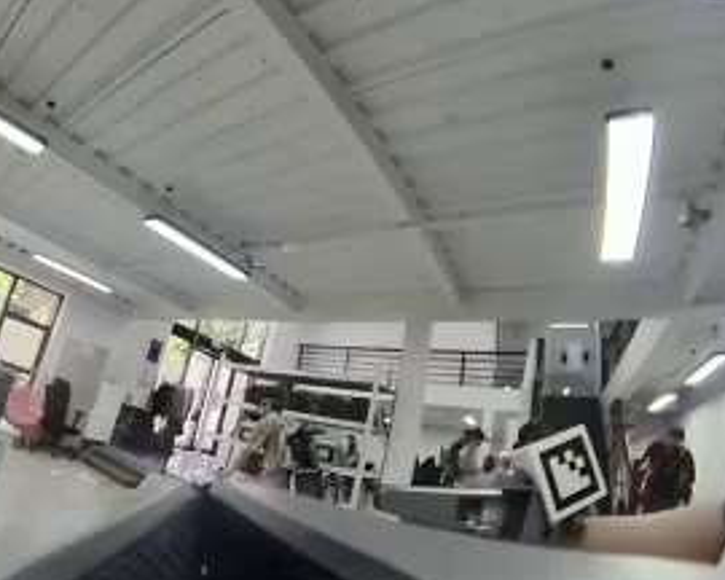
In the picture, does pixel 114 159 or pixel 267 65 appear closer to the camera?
pixel 267 65

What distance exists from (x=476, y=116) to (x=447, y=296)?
2.510 metres

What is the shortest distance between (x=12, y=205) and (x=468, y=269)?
4881mm

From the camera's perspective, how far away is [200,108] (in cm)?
222.2

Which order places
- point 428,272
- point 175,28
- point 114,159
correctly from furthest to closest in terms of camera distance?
point 428,272 > point 114,159 > point 175,28

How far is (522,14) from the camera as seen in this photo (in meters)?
1.649

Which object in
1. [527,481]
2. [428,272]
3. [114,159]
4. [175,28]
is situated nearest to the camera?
[527,481]

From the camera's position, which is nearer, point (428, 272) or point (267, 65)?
point (267, 65)

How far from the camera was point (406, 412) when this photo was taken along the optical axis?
13.596 ft

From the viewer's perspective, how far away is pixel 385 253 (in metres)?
3.828

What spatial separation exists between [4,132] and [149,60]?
1.109 meters

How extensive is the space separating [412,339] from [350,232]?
1.531m

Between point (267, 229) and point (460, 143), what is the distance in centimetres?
189.3

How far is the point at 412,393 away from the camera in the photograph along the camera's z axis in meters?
4.226

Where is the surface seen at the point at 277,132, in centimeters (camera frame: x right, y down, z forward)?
(-48.2, -99.6, 243.7)

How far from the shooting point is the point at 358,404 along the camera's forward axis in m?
3.931

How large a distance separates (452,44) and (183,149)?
1849 mm

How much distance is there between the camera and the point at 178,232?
118.30 inches

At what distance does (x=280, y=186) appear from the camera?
2975mm

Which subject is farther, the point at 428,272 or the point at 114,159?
the point at 428,272

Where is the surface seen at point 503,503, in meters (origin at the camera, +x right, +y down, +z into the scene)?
(0.128, 0.174, 0.337)

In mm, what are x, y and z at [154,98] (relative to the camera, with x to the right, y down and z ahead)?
(-1190, -1221, 2105)

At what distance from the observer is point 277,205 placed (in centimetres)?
323.1
